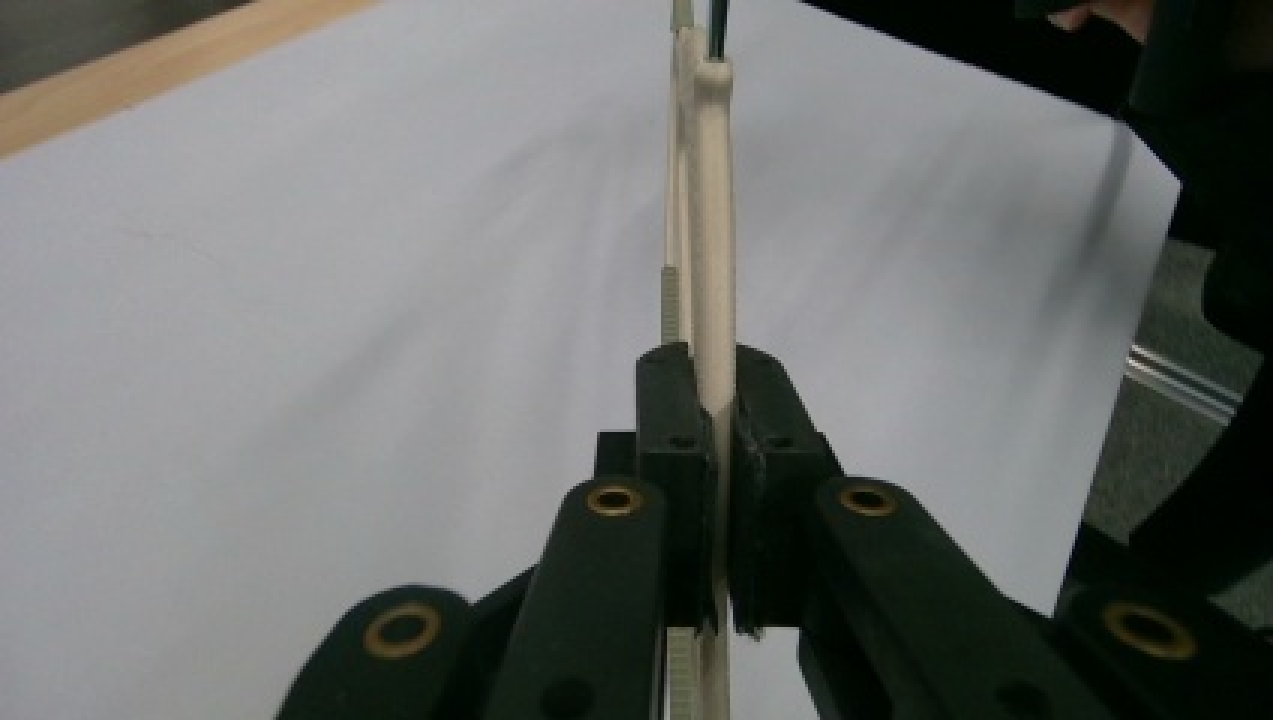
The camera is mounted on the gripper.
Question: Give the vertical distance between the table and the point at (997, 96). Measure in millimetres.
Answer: 0mm

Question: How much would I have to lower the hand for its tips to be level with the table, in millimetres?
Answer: 129mm

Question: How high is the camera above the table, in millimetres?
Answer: 224mm

